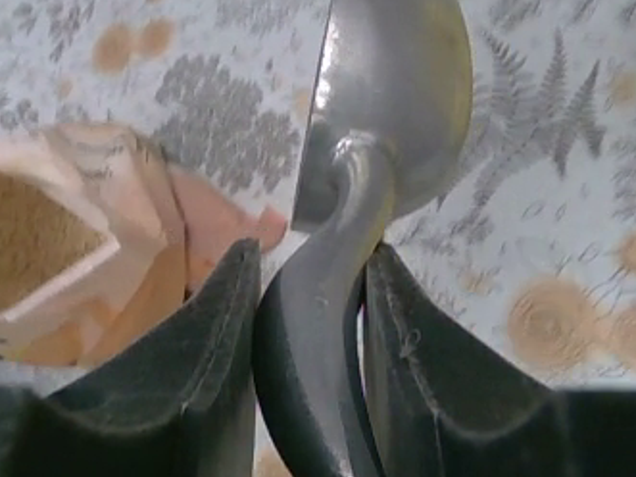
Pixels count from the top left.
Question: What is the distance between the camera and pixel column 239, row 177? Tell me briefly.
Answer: Estimated at 47.2 cm.

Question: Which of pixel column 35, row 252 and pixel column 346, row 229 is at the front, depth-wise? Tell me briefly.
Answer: Going with pixel column 346, row 229.

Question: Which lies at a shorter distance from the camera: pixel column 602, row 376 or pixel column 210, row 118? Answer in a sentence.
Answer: It looks like pixel column 602, row 376 is nearer.

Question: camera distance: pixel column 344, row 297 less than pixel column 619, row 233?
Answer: yes

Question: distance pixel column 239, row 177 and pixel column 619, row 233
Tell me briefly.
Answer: About 22.7 cm, straight-line.

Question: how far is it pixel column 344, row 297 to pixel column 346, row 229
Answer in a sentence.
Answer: The distance is about 1.6 cm.

